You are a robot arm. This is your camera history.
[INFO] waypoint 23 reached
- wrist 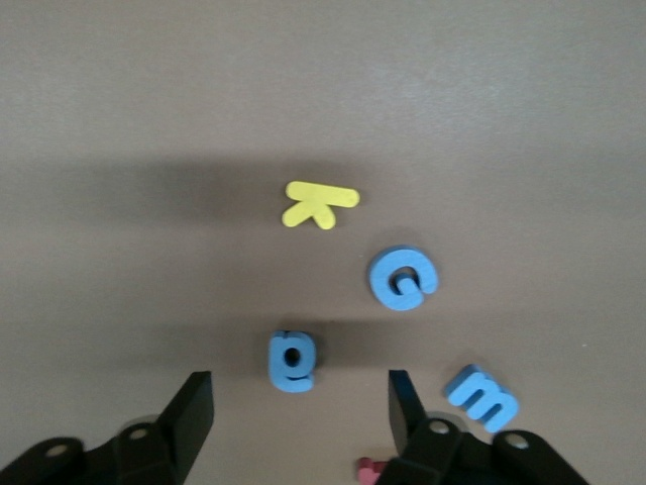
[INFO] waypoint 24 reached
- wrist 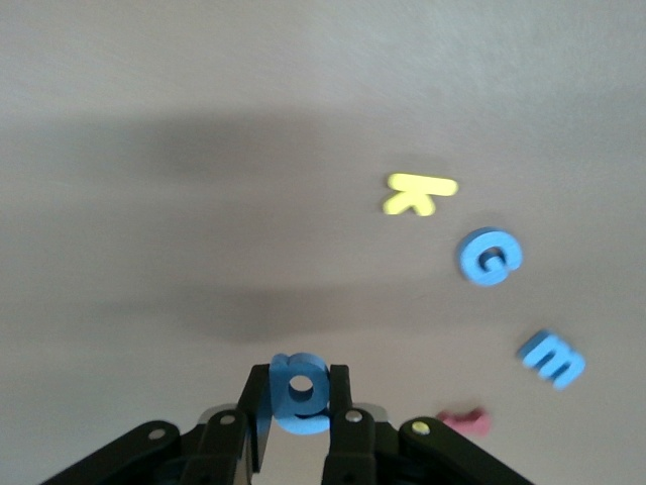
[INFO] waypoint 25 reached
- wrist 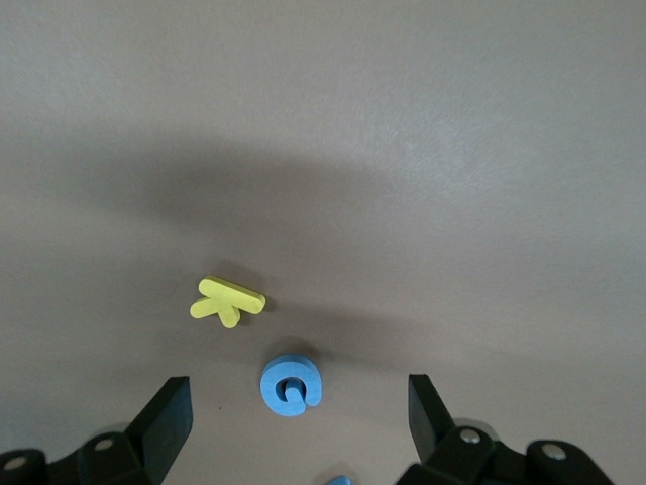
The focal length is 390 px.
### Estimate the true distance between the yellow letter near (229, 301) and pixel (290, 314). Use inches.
1.2 inches.

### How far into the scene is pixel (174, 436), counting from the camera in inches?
5.3 inches.

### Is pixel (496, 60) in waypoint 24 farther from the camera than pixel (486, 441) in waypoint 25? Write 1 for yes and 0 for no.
1

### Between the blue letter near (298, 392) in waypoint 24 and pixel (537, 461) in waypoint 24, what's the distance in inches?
8.6 inches.

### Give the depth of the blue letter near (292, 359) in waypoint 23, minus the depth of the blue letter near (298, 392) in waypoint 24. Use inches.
1.8 inches.

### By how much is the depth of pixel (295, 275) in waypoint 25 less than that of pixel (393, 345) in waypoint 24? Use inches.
1.8 inches.

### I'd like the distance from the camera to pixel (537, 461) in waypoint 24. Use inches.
10.9 inches.

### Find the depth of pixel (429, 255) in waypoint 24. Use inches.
8.8 inches.

